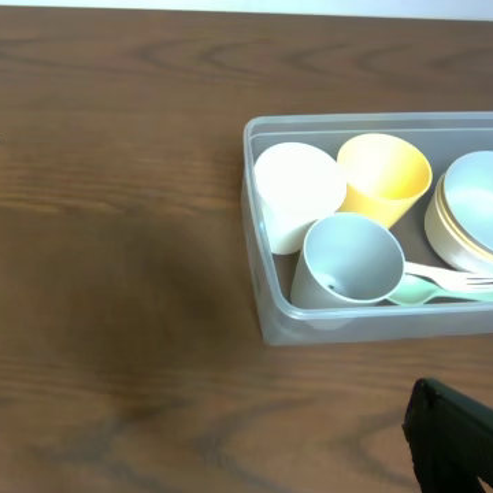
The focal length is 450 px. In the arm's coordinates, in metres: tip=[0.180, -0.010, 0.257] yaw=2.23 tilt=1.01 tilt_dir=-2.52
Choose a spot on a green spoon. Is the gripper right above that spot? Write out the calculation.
Green spoon: at (418, 292)
Going straight down, the gripper lands at: (162, 485)
Offset right in the image ≈ 0.228 m
Offset up in the image ≈ 0.157 m
Image right, in the arm's axes = (cos(yaw), sin(yaw)) = (cos(2.23), sin(2.23)) = (-0.612, 0.790)
Image up, in the arm's axes = (-sin(yaw), cos(yaw)) = (-0.790, -0.612)
Move = offset right * image right + offset up * image up = 0.228 * (-0.612, 0.790) + 0.157 * (-0.790, -0.612) = (-0.264, 0.084) m
New position = tip + move = (0.180, -0.010) + (-0.264, 0.084) = (-0.084, 0.074) m
Distance to move = sqrt((-0.264)^2 + 0.084^2) = 0.277 m
Lined up (within 0.02 m)? 0.277 >= 0.02, so no
